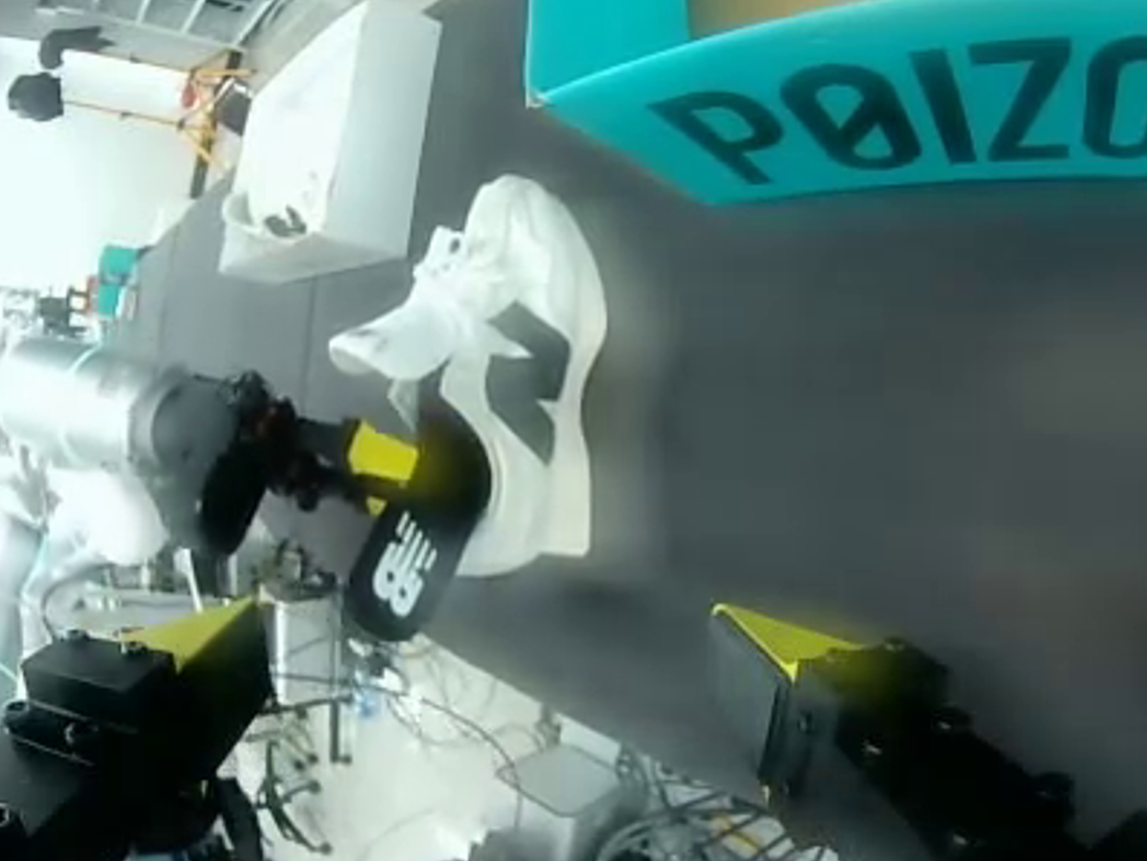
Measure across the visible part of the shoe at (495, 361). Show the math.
True size ≈ 22.2 cm
Edge pixels: (427, 246), (589, 519)
Size in the image = sqrt((589 - 427)^2 + (519 - 246)^2) = 317 px
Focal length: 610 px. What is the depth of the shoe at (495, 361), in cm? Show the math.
Depth = focal length * true size / size in the image = 610 * 22.2 / 317 = 42.7 cm
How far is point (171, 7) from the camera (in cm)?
388.2
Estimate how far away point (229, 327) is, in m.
1.095
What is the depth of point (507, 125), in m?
0.511
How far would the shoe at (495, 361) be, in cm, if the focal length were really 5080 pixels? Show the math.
Depth = focal length * true size / size in the image = 5080 * 22.2 / 317 = 355.8 cm
